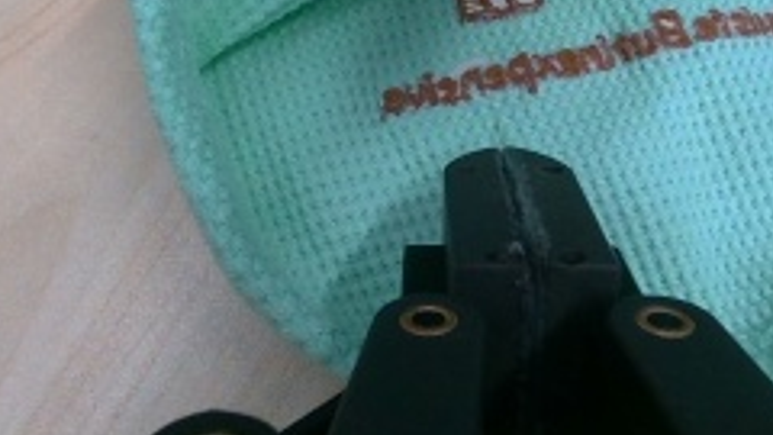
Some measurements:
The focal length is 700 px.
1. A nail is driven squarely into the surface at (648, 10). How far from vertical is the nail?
about 1°
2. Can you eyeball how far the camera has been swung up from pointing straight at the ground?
about 15°
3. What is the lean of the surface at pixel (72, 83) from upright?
about 90°
